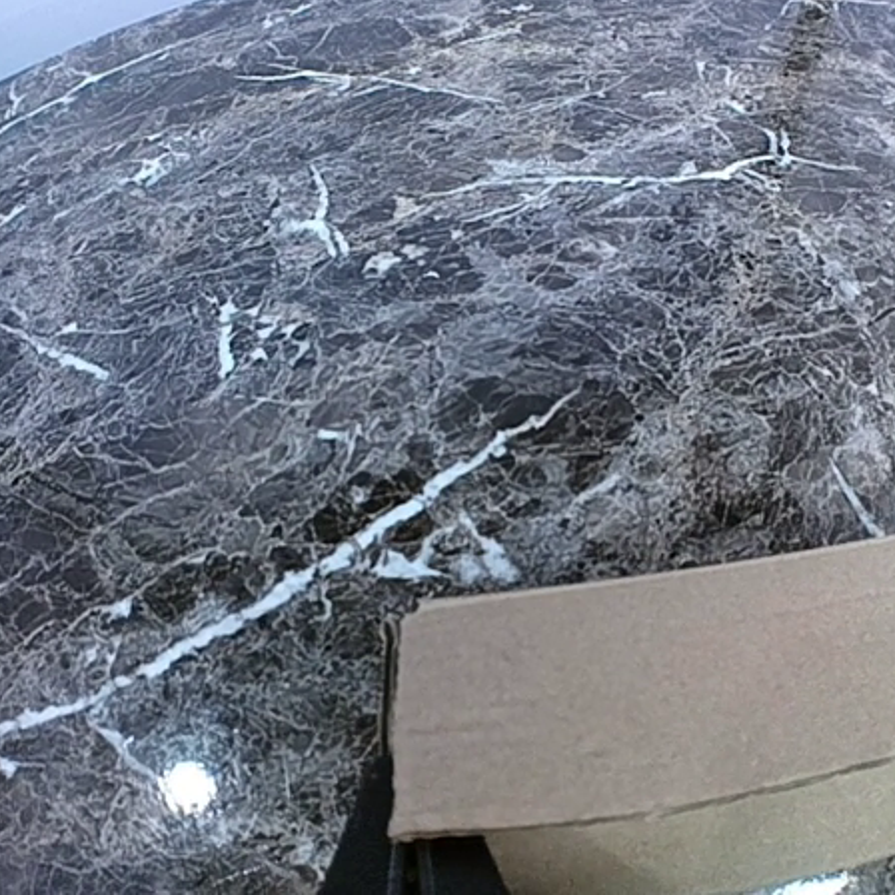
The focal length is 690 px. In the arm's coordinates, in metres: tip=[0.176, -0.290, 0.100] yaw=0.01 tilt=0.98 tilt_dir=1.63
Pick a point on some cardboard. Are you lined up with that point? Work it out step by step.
Cardboard: pixel (584, 726)
Spot straight below the gripper: (439, 791)
Error right in the image ≈ 0.023 m
Error up in the image ≈ 0.006 m
Image right, in the arm's axes = (cos(yaw), sin(yaw)) = (cos(0.01), sin(0.01)) = (1.000, 0.010)
Image up, in the arm's axes = (-sin(yaw), cos(yaw)) = (-0.010, 1.000)
Move = error right * image right + error up * image up = 0.023 * (1.000, 0.010) + 0.006 * (-0.010, 1.000) = (0.023, 0.006) m
Goal = tip + move = (0.176, -0.290) + (0.023, 0.006) = (0.199, -0.284) m
Length of the move = sqrt(0.023^2 + 0.006^2) = 0.024 m
Lined up (within 0.02 m)? 0.024 >= 0.02, so no
